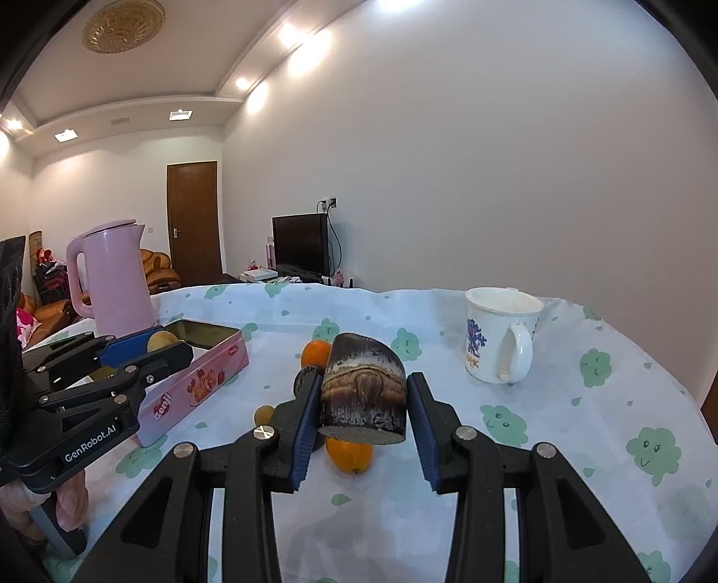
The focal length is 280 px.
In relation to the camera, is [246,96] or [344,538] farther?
[246,96]

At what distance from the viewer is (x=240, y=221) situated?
3.286 meters

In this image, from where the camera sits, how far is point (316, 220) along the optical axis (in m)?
1.842

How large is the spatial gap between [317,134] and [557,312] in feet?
6.977

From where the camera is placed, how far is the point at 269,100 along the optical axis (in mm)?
2277

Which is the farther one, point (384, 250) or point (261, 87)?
point (261, 87)

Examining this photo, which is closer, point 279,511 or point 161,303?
point 279,511

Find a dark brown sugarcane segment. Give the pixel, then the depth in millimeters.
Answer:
(364, 390), 99 millimeters

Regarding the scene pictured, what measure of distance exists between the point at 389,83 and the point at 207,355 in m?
1.797

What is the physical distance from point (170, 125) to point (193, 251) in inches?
87.78

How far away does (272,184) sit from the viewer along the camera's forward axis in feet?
8.105

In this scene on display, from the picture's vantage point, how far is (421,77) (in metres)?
1.126

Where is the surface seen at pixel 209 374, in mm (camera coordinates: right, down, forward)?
(-176, 75, 274)

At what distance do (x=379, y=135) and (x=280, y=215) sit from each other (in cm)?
136.9

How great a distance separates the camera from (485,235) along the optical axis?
117.5cm

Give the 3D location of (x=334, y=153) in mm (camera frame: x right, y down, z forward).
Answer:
(-211, -1129, 1765)

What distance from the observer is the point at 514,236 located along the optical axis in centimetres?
106.8

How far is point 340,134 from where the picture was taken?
1.672 metres
